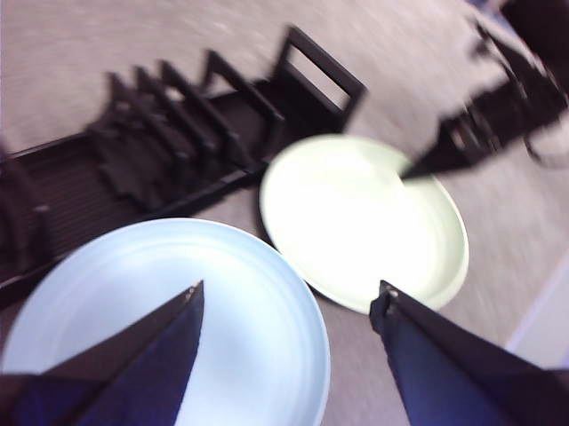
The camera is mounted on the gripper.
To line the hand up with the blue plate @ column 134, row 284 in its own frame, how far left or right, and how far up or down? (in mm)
118 millimetres to the left; 85 millimetres down.
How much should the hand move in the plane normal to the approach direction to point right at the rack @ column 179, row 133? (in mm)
87 millimetres to the left; 20 millimetres up.
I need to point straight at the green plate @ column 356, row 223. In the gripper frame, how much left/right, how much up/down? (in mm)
64 millimetres to the right; 76 millimetres down.
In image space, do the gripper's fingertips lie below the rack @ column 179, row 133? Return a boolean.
True.
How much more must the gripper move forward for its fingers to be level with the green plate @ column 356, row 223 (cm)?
25.3 centimetres.
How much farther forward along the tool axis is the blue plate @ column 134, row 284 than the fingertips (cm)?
15.3 centimetres.
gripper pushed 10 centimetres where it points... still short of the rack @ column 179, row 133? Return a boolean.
True
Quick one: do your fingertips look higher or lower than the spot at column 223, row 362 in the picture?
Higher.
